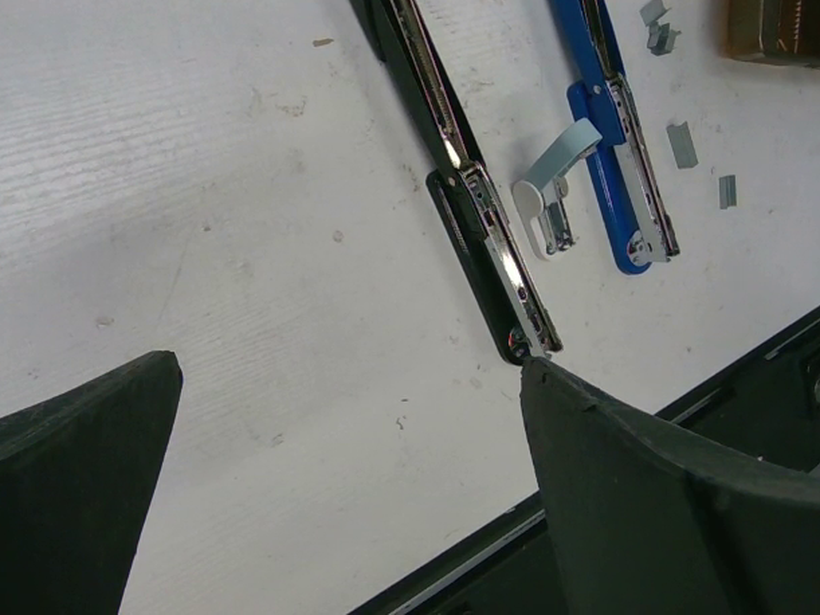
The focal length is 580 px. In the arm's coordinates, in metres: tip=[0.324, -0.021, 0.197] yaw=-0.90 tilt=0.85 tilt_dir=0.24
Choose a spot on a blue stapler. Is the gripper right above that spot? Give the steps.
Blue stapler: pixel (638, 224)
Where the gripper would land: (213, 287)
Error right in the picture: about 0.307 m
Error up in the picture: about 0.035 m
Picture right, in the arm's axes = (cos(yaw), sin(yaw)) = (cos(-0.90), sin(-0.90)) = (0.622, -0.783)
Picture up, in the arm's axes = (-sin(yaw), cos(yaw)) = (0.783, 0.622)
Move = error right * picture right + error up * picture up = 0.307 * (0.622, -0.783) + 0.035 * (0.783, 0.622) = (0.218, -0.219) m
Goal = tip + move = (0.324, -0.021) + (0.218, -0.219) = (0.542, -0.240) m
Length of the move = sqrt(0.218^2 + (-0.219)^2) = 0.309 m
Lined up (within 0.02 m)? 0.309 >= 0.02, so no
